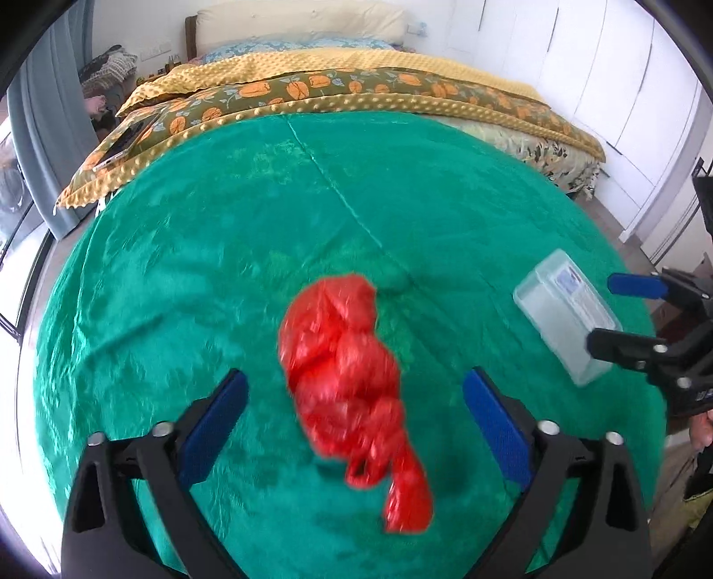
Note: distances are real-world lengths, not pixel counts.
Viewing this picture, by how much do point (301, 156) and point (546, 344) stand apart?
28.0cm

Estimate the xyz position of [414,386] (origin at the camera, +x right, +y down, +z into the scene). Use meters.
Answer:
(0.030, 0.046, 0.135)

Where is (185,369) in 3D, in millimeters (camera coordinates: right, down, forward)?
(-95, 39, 127)

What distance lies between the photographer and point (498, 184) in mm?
275

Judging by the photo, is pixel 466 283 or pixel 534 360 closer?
pixel 534 360

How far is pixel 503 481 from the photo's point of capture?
104mm

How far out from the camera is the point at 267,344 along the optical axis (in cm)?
14.1

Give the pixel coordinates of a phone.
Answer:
[120,145]

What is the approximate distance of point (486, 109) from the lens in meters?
0.474

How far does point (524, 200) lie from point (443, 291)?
0.205 metres

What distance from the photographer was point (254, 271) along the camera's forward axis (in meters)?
0.168

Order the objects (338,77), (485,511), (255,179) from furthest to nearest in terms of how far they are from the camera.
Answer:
(338,77)
(255,179)
(485,511)

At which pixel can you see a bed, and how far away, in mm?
(356, 75), 365 mm

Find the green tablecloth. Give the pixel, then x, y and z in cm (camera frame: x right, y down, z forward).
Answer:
(178, 290), at (-11.9, -0.6, 15.5)

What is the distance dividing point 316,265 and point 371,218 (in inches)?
2.55

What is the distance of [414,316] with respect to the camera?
0.159 meters

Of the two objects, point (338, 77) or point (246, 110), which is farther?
point (338, 77)

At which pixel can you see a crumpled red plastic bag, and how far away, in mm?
(348, 369), 103 mm

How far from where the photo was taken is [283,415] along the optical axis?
0.122m

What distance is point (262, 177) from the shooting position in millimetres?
231

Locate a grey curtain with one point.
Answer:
(40, 133)

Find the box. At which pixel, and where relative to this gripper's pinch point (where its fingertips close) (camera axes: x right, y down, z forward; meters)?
[561, 321], offset (0.137, -0.020, 0.013)

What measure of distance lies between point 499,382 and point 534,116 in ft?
2.698
